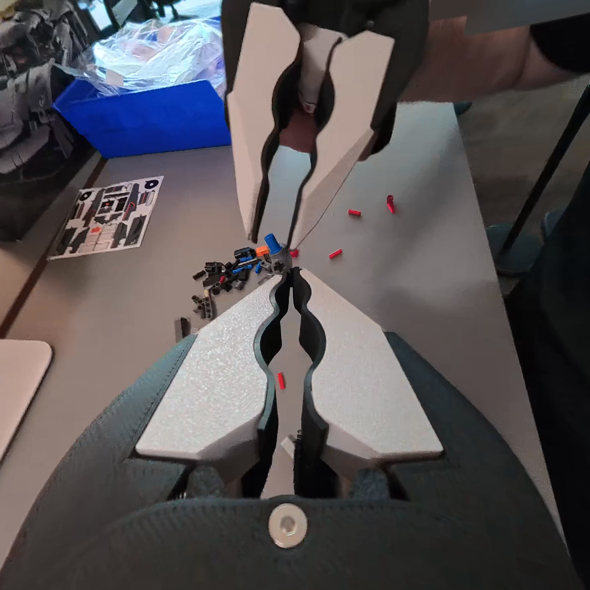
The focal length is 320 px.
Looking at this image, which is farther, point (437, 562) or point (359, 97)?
point (359, 97)

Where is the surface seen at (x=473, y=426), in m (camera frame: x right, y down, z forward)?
(0.038, 0.029, 0.068)

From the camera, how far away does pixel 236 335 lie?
0.308 ft

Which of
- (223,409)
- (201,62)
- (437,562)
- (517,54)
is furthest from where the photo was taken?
(201,62)

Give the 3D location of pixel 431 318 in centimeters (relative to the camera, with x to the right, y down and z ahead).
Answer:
(12.8, 2.3, 29.8)

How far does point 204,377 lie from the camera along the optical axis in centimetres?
7.9

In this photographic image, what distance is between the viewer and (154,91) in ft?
1.483

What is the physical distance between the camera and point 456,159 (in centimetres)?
40.0

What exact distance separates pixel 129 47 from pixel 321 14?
52.9 cm

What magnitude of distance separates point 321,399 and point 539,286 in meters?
0.287

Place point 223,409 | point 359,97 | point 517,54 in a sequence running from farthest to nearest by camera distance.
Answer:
1. point 517,54
2. point 359,97
3. point 223,409

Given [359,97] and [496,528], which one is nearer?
[496,528]

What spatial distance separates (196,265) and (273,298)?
12.24 inches

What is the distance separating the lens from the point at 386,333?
95mm

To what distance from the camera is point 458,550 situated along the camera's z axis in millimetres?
46

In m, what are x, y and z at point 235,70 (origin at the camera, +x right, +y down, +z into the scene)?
(-0.027, -0.100, 0.145)

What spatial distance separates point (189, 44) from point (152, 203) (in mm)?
242

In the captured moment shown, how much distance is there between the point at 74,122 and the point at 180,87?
0.722ft

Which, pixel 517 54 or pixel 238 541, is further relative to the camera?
pixel 517 54

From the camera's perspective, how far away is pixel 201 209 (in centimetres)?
45.3

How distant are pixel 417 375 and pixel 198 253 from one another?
1.215ft

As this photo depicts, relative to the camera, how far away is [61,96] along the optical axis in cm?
51.4

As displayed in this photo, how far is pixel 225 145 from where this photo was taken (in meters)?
0.526
